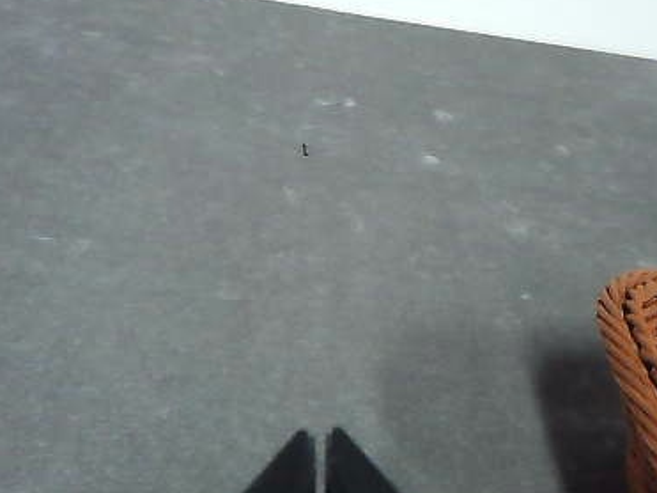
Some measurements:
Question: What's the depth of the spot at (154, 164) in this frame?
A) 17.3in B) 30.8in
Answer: A

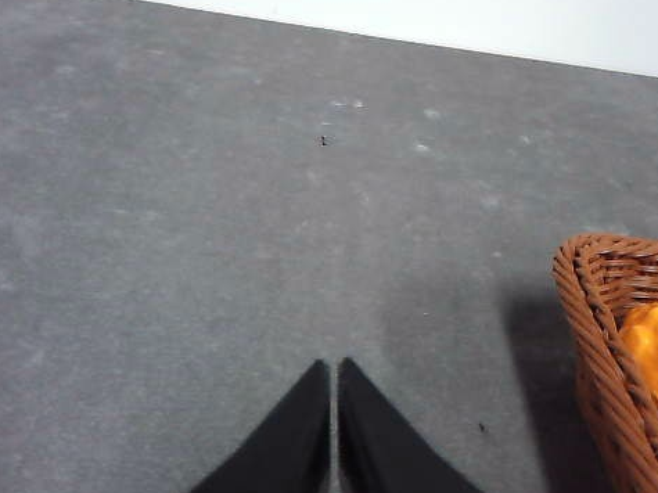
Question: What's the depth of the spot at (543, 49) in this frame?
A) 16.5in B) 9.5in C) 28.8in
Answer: C

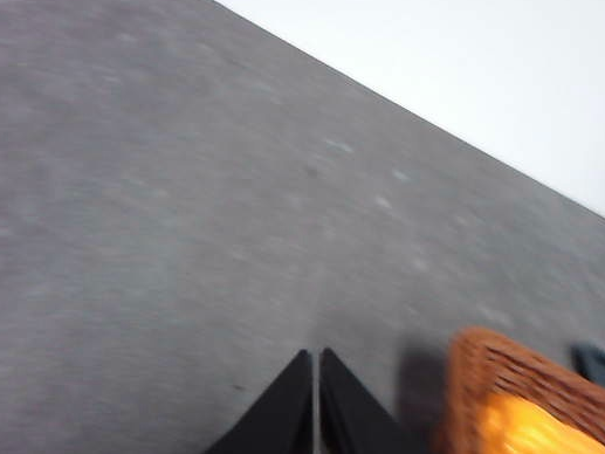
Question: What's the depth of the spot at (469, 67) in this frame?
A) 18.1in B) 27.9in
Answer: B

